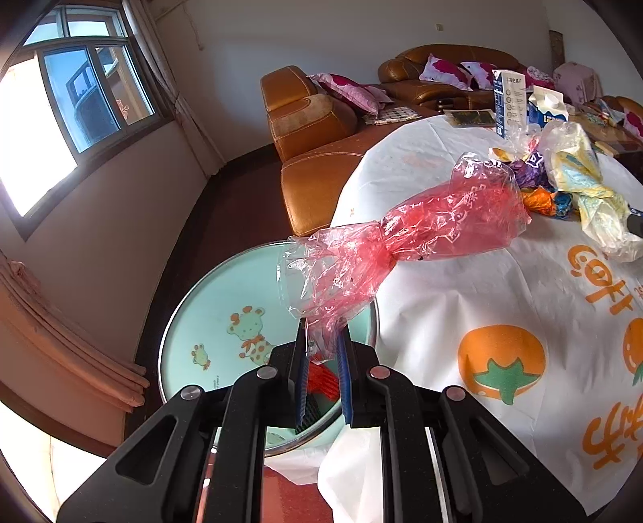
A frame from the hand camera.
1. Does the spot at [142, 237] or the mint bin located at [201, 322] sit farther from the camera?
The spot at [142, 237].
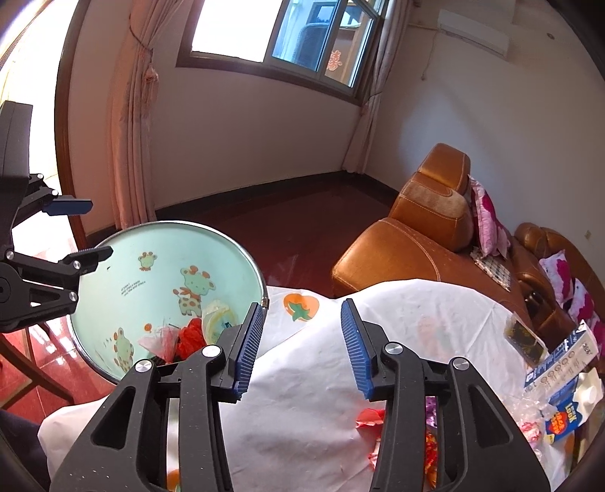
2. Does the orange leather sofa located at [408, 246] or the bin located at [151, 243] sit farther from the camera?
The orange leather sofa.
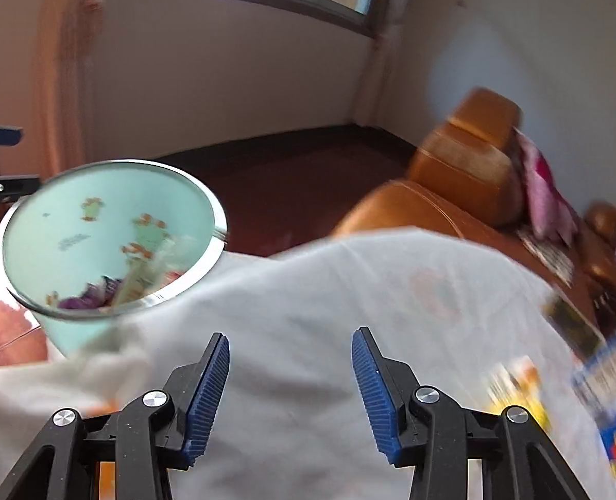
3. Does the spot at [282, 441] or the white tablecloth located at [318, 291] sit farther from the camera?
The white tablecloth located at [318, 291].
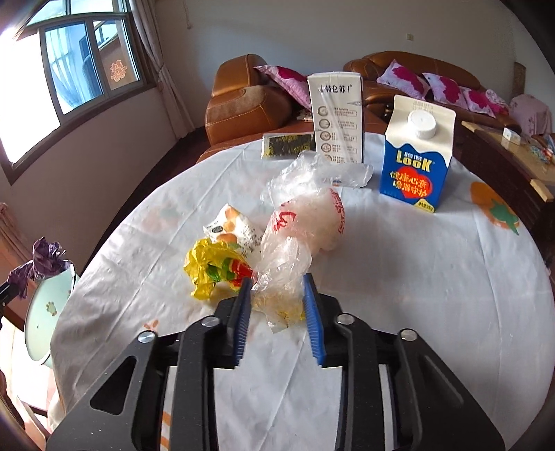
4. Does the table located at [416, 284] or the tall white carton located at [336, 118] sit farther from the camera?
The tall white carton.
